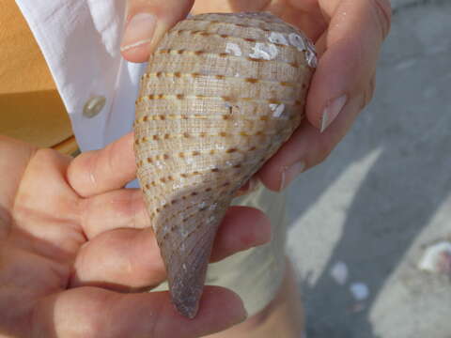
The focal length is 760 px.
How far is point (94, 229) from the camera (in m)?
0.275
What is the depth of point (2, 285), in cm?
24.8
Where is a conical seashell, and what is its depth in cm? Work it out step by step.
Location: (213, 129)
Opposite edges: (174, 303), (253, 13)
Apparent size = sqrt((253 - 174)**2 + (303 - 13)**2) = 301 px
Physical size ~ 10.0 cm
Depth = focal length * physical size / apparent size = 760 * 10.0 / 301 = 25.2 cm
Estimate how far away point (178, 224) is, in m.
0.258
